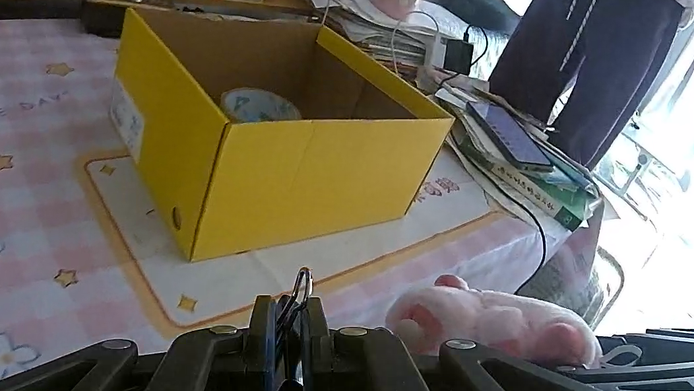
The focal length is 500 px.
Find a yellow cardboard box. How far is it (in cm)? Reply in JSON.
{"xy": [230, 185], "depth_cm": 32.0}
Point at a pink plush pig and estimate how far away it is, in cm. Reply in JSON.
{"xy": [527, 329], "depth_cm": 17.8}
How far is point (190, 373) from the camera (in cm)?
8.1
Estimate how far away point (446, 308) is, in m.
0.206
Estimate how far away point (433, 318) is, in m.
0.206
